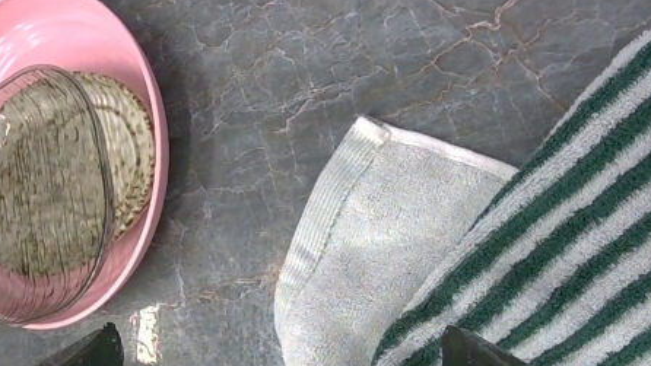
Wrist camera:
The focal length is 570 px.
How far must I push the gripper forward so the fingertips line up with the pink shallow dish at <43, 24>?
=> 25.1cm
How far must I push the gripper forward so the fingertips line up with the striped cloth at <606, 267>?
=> 5.7cm
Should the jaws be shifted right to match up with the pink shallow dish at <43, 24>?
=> no
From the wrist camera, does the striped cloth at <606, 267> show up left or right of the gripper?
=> right
